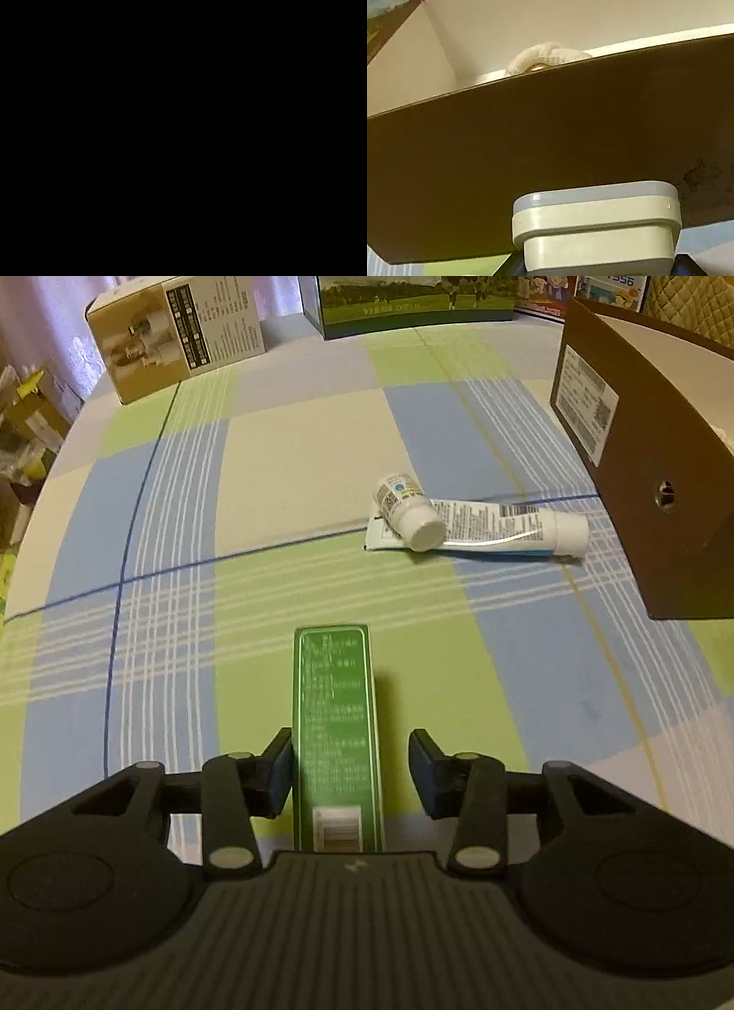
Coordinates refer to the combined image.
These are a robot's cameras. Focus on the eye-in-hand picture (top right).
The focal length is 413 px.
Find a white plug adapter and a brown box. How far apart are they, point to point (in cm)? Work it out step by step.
White plug adapter: pixel (597, 240), depth ≈ 11.4 cm
Brown box: pixel (602, 135), depth ≈ 19.0 cm
Offset across the image ≈ 3.4 cm
Depth offset = 19.0 − 11.4 = 7.6 cm
Total distance = √(offset across the image² + depth offset²) = √(3.4² + 7.6²) = 8.3 cm
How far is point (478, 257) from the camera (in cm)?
26.0
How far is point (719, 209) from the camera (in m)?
0.230
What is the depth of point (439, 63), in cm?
40.3
